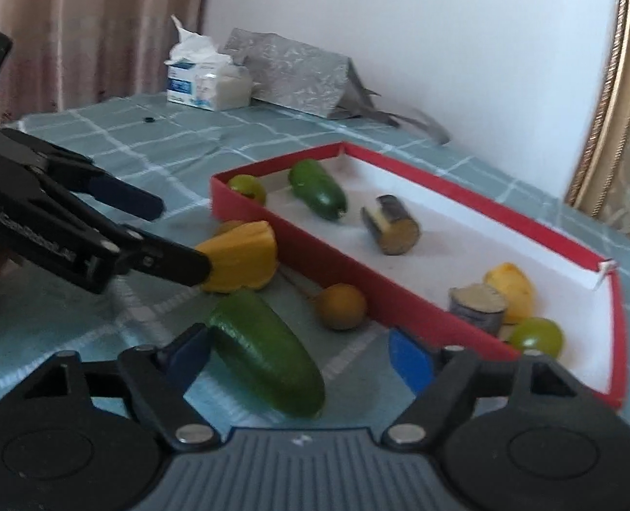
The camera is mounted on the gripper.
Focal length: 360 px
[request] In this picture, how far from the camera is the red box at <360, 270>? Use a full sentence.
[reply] The red box at <360, 270> appears at a camera distance of 20.1 centimetres.
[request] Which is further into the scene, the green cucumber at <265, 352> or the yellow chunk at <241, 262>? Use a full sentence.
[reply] Seen from the camera, of the green cucumber at <265, 352> and the yellow chunk at <241, 262> the further one is the yellow chunk.
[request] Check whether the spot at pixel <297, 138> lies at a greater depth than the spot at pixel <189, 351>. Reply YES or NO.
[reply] YES
